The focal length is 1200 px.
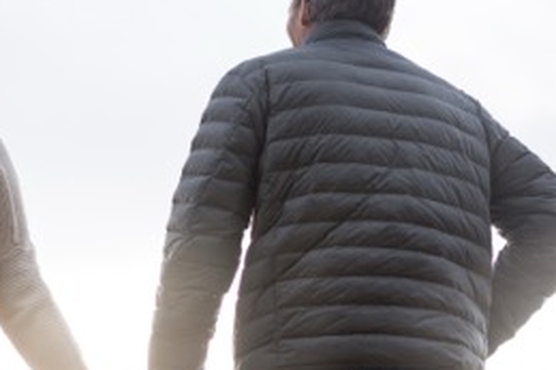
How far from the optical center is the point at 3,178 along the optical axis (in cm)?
278

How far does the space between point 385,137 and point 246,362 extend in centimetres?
61

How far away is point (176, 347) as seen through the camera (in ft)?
9.20

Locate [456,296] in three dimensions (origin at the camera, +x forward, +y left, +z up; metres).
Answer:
(2.78, -0.41, -0.26)

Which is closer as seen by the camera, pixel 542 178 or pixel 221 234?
pixel 221 234

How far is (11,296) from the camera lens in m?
2.77

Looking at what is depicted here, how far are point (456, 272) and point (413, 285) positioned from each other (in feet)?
0.50

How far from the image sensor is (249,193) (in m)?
2.82

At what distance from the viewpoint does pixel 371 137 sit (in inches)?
111

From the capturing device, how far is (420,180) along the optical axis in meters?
2.82

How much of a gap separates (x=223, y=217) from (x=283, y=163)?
184 mm

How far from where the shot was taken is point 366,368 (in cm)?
263

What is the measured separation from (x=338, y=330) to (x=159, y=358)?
48 centimetres

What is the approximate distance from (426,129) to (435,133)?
26mm

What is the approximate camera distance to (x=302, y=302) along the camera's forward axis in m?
2.65

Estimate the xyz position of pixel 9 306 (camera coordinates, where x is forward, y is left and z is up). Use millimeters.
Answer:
(2777, 630, -285)

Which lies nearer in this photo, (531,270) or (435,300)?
(435,300)

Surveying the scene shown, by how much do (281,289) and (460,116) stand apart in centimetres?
68

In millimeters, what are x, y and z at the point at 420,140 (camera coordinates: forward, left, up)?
(2874, -333, 104)

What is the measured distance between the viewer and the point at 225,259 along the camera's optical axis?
278 centimetres
